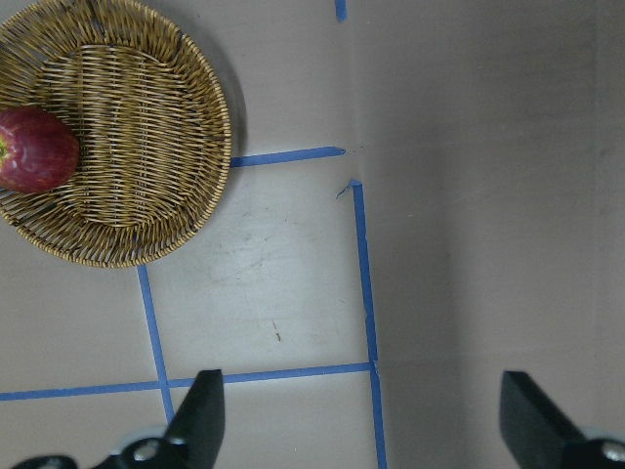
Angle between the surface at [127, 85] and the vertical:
87°
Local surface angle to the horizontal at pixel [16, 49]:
40°
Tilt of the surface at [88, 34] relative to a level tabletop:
44°
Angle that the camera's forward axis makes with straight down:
12°
